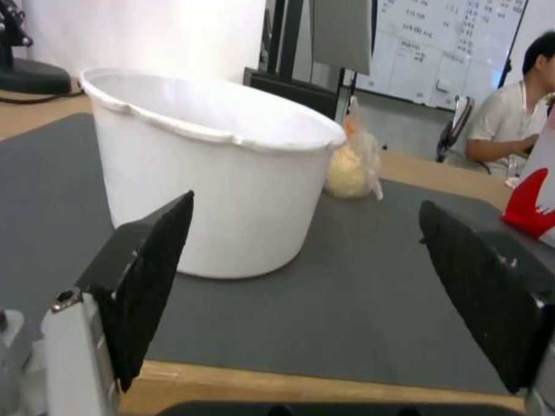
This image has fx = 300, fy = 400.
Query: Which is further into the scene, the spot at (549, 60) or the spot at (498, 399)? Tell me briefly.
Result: the spot at (549, 60)
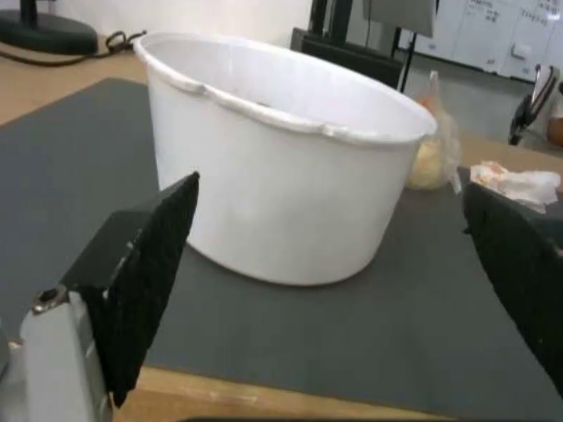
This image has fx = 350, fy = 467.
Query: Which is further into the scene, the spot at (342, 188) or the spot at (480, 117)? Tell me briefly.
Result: the spot at (480, 117)
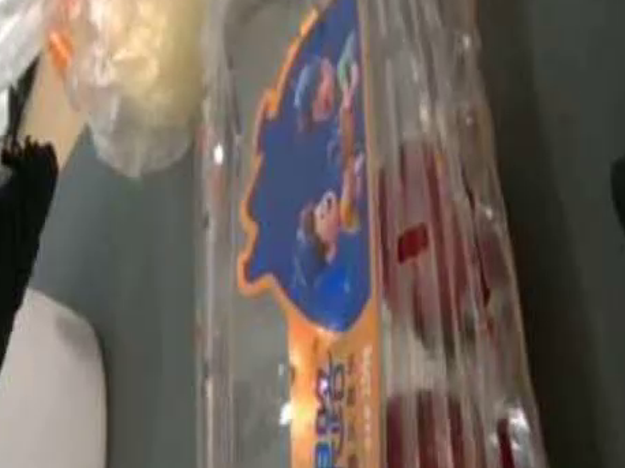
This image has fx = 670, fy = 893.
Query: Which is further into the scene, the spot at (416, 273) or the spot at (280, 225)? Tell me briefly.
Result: the spot at (280, 225)
